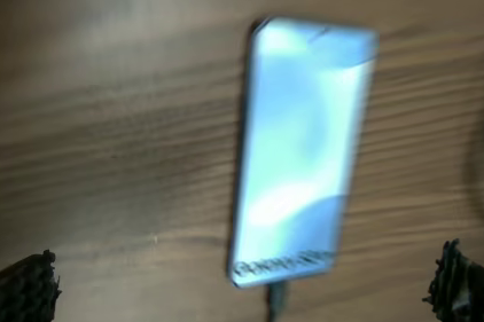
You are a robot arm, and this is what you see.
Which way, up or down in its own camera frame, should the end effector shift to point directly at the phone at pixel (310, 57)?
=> up
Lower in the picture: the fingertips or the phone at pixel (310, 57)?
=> the fingertips
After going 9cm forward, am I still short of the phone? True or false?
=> true
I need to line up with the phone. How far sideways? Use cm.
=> right by 4.1cm
